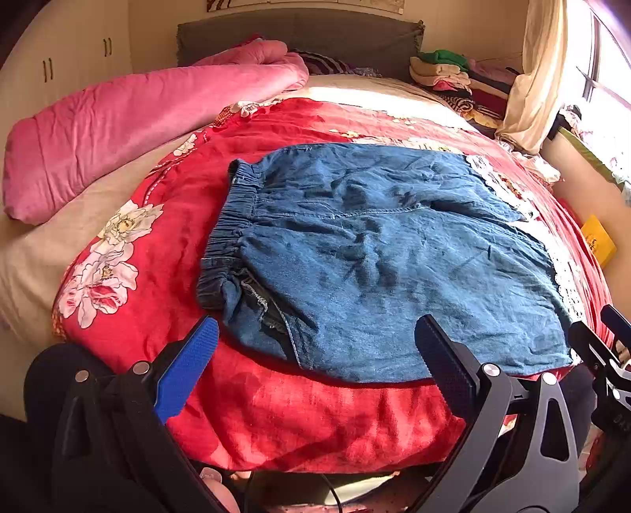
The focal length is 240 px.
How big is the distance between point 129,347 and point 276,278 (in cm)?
14.0

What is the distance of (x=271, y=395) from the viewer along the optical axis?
15.1cm

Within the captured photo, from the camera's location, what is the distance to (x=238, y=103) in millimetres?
496

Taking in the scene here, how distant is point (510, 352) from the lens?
0.16 m

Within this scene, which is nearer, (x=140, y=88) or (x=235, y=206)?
(x=235, y=206)

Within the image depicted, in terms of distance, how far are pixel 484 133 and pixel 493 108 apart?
0.25 meters

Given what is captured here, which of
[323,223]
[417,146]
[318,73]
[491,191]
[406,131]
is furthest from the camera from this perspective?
[318,73]

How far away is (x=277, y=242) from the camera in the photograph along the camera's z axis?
21.5cm

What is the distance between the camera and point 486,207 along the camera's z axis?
0.921 feet

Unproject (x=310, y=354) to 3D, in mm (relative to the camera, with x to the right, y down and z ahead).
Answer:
(-3, 69, 154)

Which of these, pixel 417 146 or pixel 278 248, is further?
pixel 417 146

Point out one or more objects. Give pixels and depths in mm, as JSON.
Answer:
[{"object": "pants", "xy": [375, 253], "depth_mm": 221}, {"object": "red quilt", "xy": [307, 417], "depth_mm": 143}]

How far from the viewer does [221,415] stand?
0.14 meters

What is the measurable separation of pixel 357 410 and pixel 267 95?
2.844ft

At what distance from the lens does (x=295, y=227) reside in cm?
23.7

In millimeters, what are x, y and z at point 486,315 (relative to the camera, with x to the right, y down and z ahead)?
(162, 60, 182)

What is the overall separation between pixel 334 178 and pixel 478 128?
1672 millimetres

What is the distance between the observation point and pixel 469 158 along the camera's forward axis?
1.367 feet
